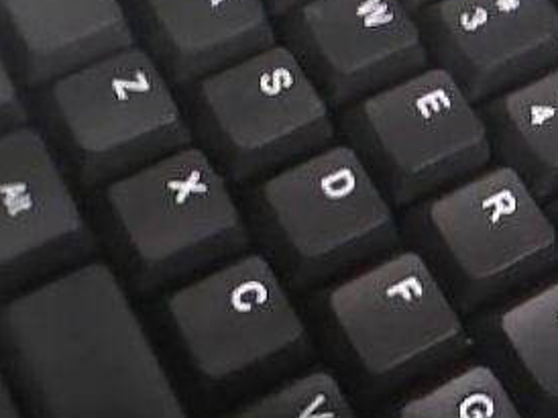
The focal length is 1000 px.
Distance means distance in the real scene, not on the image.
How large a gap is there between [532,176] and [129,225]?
0.06 m

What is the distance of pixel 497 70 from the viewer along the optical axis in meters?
0.15

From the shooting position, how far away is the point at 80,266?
144mm

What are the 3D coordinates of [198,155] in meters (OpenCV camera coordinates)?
(-0.012, -0.008, 0.149)

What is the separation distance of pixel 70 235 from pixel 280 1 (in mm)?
50

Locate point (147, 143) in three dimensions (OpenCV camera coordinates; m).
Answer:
(-0.019, -0.009, 0.151)

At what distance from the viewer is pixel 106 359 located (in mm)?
137

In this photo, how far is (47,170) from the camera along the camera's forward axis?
149 mm

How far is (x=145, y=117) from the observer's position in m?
0.15

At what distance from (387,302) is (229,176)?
0.101 ft

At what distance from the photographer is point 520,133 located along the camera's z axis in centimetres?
14.8

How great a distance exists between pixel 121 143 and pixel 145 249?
1.7cm

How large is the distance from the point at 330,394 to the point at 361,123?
0.138 ft

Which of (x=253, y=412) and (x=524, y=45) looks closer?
(x=253, y=412)

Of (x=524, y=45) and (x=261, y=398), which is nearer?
(x=261, y=398)

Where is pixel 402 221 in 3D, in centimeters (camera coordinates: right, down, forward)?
(1.8, 0.2, 14.5)

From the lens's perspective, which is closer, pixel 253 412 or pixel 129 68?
pixel 253 412

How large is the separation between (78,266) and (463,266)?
54mm

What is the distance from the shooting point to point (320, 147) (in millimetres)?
151

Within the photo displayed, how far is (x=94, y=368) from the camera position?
0.448 feet

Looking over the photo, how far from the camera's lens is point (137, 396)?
134 millimetres
